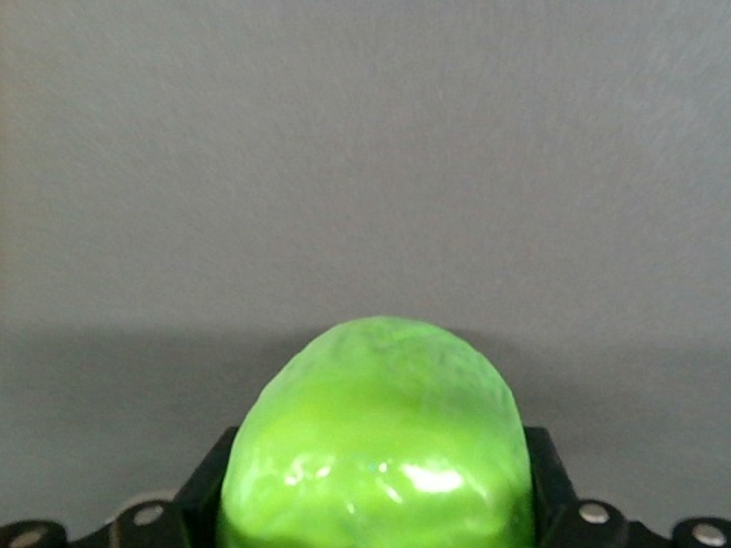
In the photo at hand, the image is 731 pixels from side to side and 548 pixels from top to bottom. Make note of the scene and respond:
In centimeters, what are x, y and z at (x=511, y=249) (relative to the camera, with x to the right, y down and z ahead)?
(4.5, -0.7, 17.5)

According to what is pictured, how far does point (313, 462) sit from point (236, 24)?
12.9 centimetres

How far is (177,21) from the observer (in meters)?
0.18

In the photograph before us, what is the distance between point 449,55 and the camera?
6.70 inches

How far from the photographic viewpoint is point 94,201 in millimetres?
190

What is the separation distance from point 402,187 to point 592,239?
6.0 cm

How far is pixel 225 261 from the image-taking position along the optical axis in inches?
7.36

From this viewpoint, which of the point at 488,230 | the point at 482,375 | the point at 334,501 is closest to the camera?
the point at 334,501

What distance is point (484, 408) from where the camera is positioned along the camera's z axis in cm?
13.6

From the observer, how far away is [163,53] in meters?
0.18

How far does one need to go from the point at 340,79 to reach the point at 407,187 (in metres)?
0.04

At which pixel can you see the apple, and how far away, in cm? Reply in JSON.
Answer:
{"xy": [375, 455], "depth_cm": 12.3}

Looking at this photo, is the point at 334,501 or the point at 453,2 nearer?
the point at 334,501

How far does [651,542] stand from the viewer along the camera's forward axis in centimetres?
10.7

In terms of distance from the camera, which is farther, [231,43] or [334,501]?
[231,43]

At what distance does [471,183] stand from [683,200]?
6.4 cm

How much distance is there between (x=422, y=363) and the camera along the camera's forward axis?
146mm

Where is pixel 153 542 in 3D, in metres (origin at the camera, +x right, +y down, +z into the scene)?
(-0.038, 0.049, 0.111)
